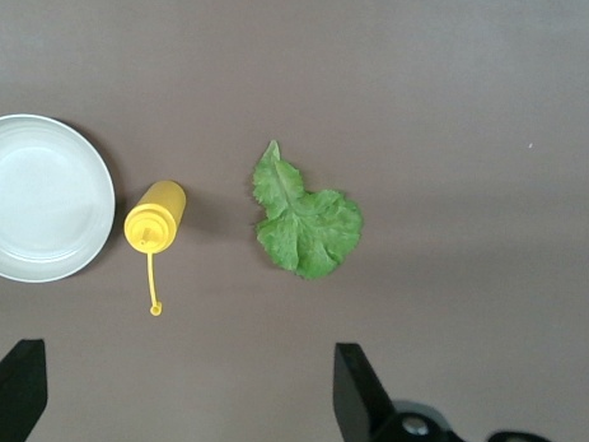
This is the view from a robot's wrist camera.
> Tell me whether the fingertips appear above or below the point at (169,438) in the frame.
The fingertips appear above the point at (169,438) in the frame.
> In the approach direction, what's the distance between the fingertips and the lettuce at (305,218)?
41.3 centimeters more.
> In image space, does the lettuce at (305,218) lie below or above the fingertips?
In the image, the lettuce at (305,218) is above the fingertips.
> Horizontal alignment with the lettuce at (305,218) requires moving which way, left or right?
My answer: right.
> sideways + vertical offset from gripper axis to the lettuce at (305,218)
The gripper should go 10.7 centimeters right and 3.9 centimeters down.
